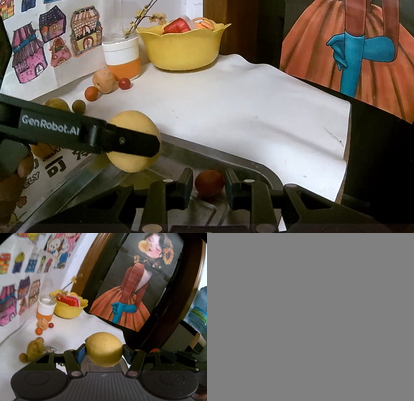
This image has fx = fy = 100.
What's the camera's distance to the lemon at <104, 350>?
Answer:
About 4.9 inches.
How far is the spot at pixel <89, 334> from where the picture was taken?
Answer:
About 18.6 inches.
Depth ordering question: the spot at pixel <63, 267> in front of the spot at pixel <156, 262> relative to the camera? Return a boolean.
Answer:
True
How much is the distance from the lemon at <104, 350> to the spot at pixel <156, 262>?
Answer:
About 38.9 inches.
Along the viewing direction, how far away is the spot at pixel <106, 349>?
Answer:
About 4.9 inches.
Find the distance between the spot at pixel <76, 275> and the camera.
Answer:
About 21.6 inches.
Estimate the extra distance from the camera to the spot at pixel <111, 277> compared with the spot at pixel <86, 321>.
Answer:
About 7.5 inches.
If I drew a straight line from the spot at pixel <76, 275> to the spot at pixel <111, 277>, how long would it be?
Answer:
About 13.0 inches.
